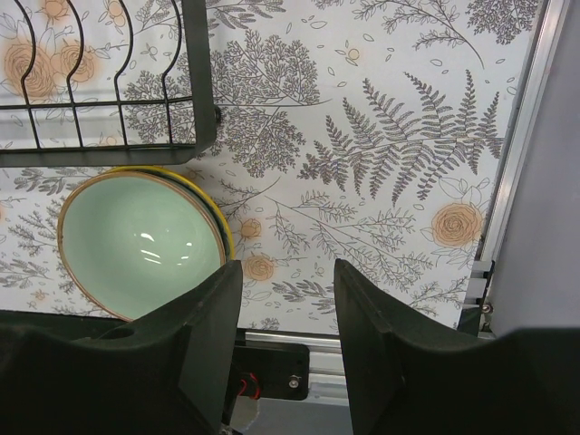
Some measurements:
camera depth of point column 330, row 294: 332 mm
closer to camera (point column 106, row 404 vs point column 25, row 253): point column 106, row 404
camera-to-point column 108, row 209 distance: 255 mm
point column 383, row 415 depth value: 71 mm
